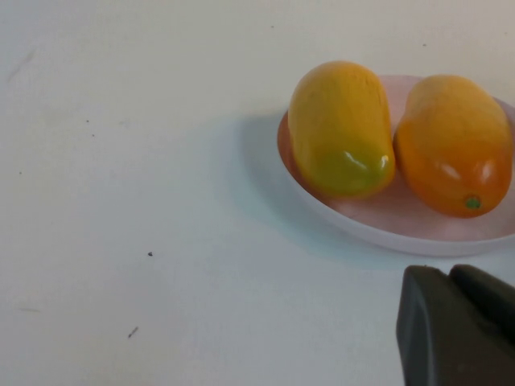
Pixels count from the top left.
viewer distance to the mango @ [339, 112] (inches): 11
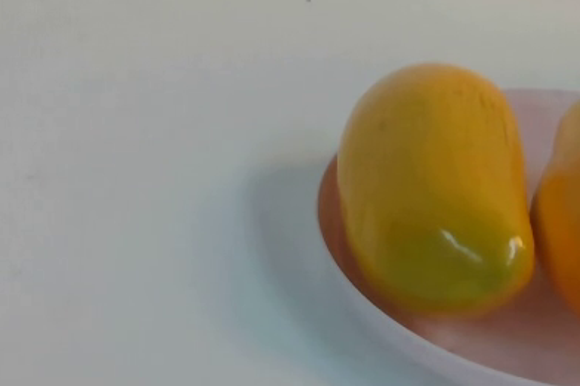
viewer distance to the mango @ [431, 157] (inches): 11
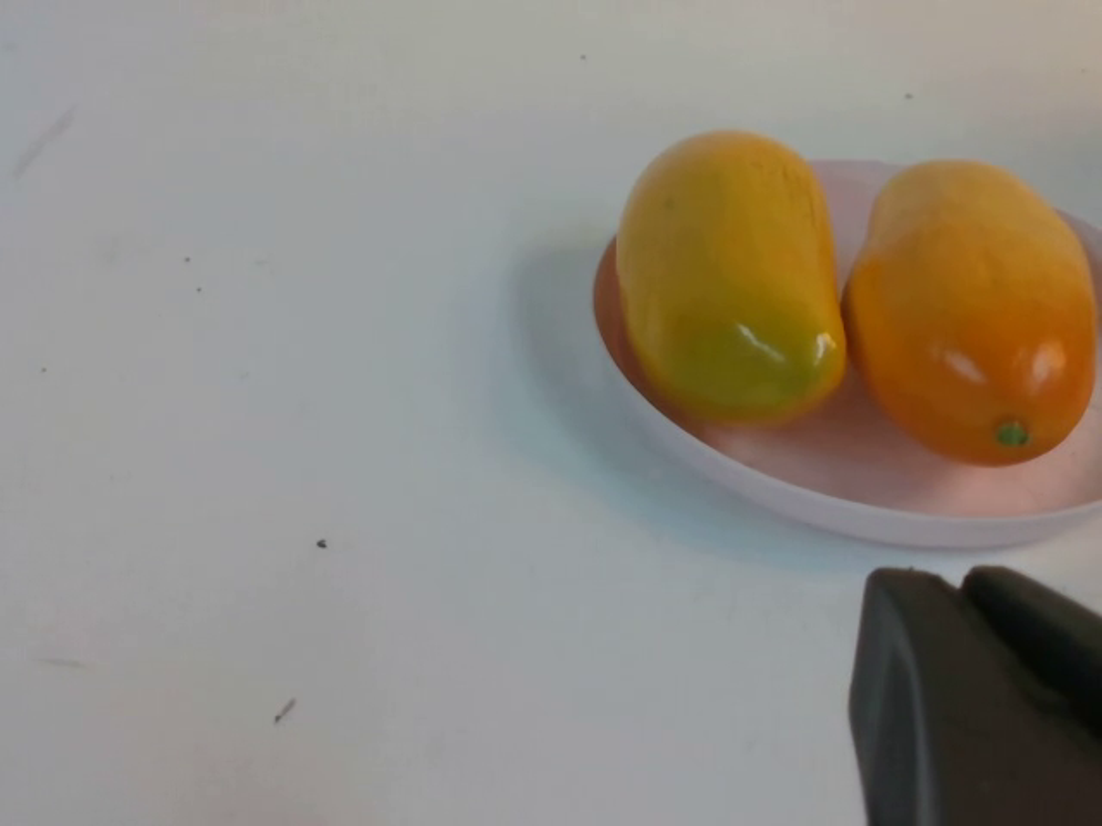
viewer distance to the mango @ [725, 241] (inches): 11
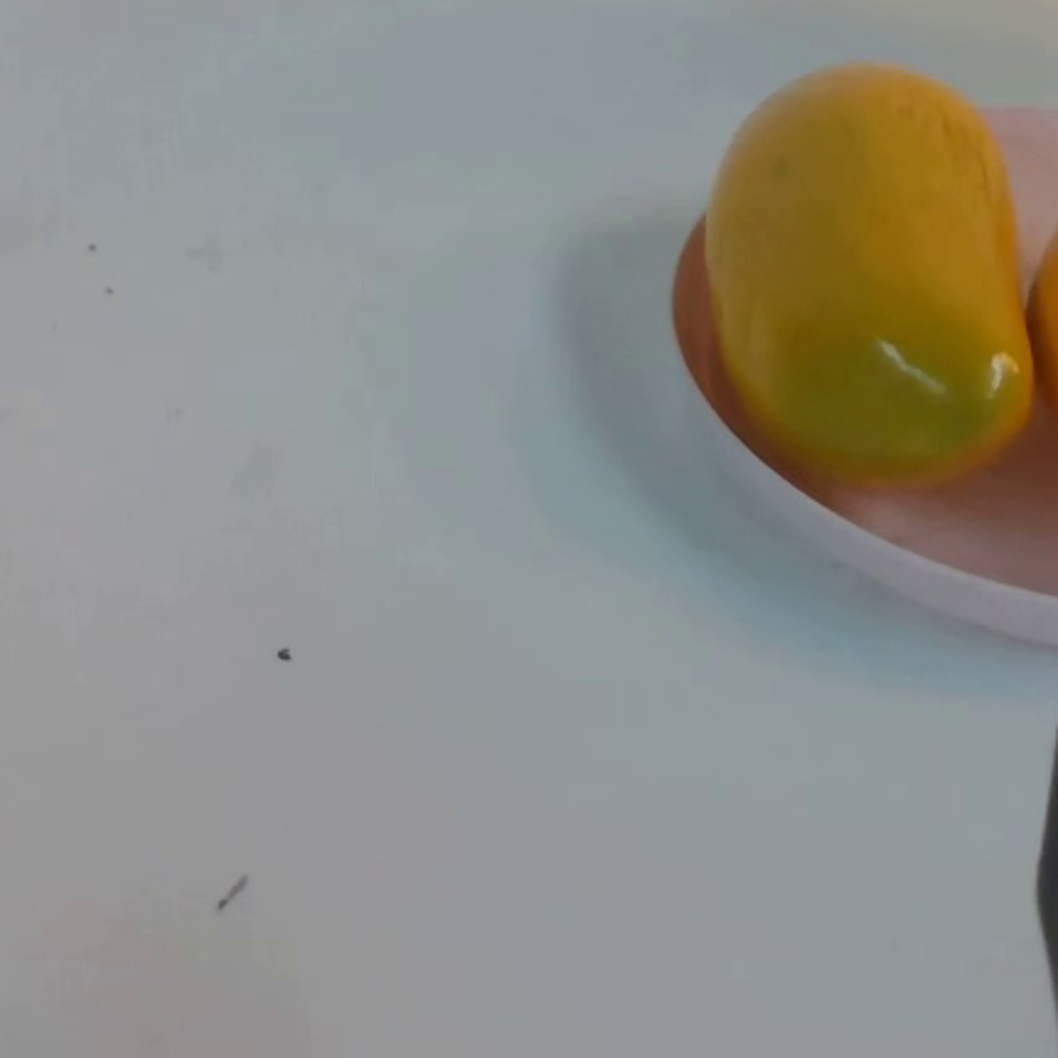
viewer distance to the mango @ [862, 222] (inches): 11
